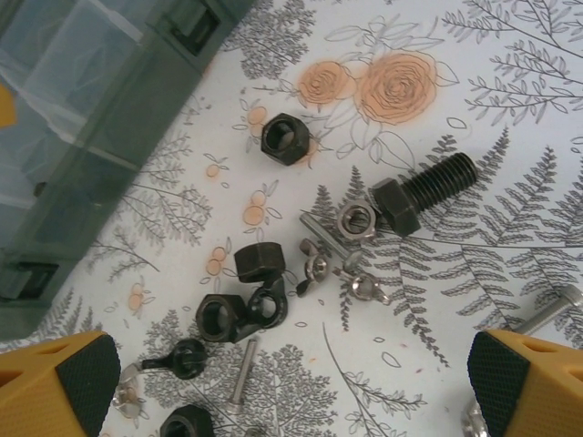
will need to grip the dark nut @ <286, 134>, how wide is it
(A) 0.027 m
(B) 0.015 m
A
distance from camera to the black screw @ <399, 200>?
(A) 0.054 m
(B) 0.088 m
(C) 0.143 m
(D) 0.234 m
C
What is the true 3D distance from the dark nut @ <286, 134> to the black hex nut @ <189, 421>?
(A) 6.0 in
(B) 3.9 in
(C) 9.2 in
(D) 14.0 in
A
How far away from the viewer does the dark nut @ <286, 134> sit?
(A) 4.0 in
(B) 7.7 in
B
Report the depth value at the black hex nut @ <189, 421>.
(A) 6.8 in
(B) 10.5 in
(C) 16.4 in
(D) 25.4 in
A
